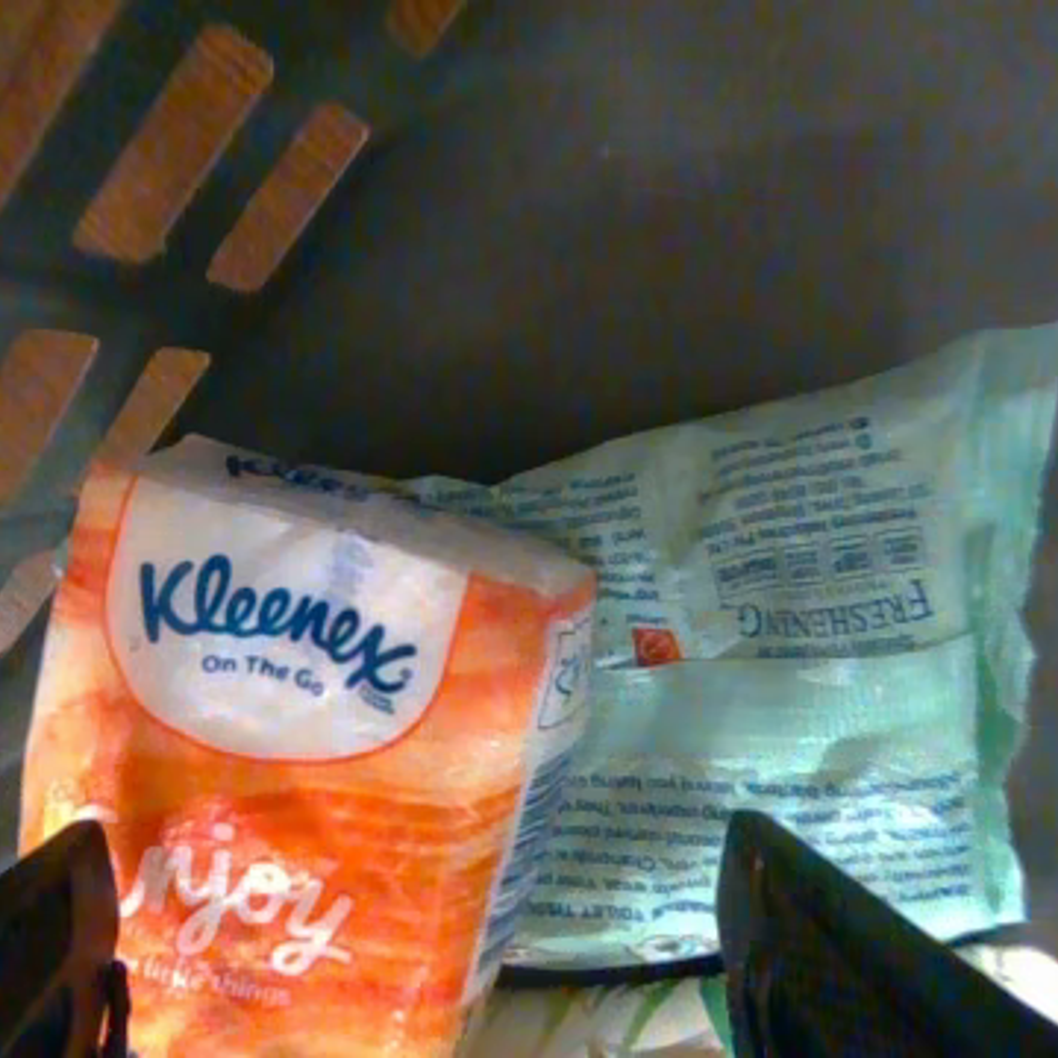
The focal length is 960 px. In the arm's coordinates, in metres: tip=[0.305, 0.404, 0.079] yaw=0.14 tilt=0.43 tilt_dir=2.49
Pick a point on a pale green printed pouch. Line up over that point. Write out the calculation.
Pale green printed pouch: pixel (803, 530)
Going straight down, the gripper lands at: (415, 868)
Offset right in the image ≈ 0.036 m
Offset up in the image ≈ 0.032 m
Image right, in the arm's axes = (cos(yaw), sin(yaw)) = (cos(0.14), sin(0.14)) = (0.990, 0.140)
Image up, in the arm's axes = (-sin(yaw), cos(yaw)) = (-0.140, 0.990)
Move = offset right × image right + offset up × image up = 0.036 × (0.990, 0.140) + 0.032 × (-0.140, 0.990) = (0.031, 0.037) m
Goal = tip + move = (0.305, 0.404) + (0.031, 0.037) = (0.336, 0.441) m
Length of the move = √(0.031² + 0.037²) = 0.048 m
Lined up already (within 0.02 m)? 0.048 ≥ 0.02, so no
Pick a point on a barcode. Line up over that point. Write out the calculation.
Barcode: pixel (548, 783)
Going straight down, the gripper lands at: (415, 868)
Offset right in the image ≈ 0.011 m
Offset up in the image ≈ 0.006 m
Image right, in the arm's axes = (cos(yaw), sin(yaw)) = (cos(0.14), sin(0.14)) = (0.990, 0.140)
Image up, in the arm's axes = (-sin(yaw), cos(yaw)) = (-0.140, 0.990)
Move = offset right × image right + offset up × image up = 0.011 × (0.990, 0.140) + 0.006 × (-0.140, 0.990) = (0.010, 0.007) m
Goal = tip + move = (0.305, 0.404) + (0.010, 0.007) = (0.315, 0.411) m
Length of the move = √(0.010² + 0.007²) = 0.012 m
Lined up already (within 0.02 m)? 0.012 < 0.02, so yes
